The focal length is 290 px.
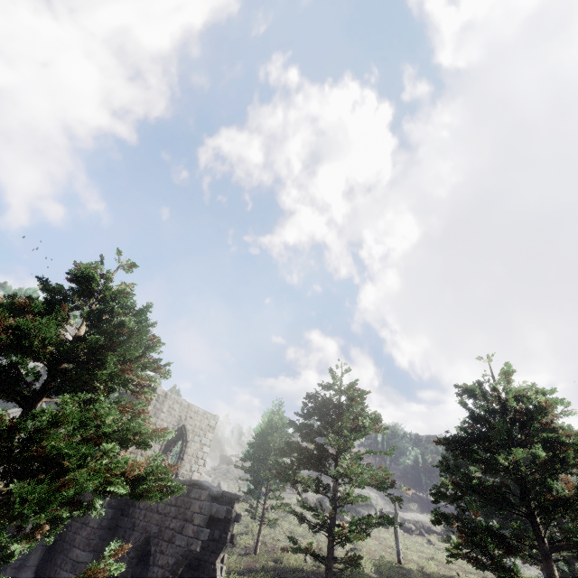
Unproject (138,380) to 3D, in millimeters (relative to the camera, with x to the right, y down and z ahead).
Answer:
(-3089, 1883, 5938)

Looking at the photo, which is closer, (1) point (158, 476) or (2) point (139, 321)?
(1) point (158, 476)

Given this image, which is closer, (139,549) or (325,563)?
(325,563)

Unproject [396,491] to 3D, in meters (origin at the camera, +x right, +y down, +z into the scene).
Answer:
(22.40, 42.44, 60.50)

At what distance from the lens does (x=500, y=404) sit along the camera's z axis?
9.68 meters

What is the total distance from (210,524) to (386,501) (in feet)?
169

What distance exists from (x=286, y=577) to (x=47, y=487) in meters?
20.1

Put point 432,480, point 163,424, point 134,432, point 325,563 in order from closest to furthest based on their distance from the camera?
1. point 134,432
2. point 325,563
3. point 163,424
4. point 432,480

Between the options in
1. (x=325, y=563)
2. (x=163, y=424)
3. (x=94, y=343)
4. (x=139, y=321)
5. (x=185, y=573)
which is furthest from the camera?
(x=163, y=424)

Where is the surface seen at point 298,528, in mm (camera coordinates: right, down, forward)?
(936, 23672, 28531)

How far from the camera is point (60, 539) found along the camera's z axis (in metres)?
14.7

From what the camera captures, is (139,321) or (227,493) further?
(227,493)

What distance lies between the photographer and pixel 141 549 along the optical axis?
44.3ft

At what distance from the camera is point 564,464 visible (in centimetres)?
665

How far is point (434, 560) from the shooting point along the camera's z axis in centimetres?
2719

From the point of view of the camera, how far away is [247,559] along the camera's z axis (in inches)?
738

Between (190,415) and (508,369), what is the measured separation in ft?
60.9

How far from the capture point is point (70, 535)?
1456 cm

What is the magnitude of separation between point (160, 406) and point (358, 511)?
3533cm

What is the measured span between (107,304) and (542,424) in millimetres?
11791

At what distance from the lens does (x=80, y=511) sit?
657 cm

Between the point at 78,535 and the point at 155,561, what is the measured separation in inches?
194

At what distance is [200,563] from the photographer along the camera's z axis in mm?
14750
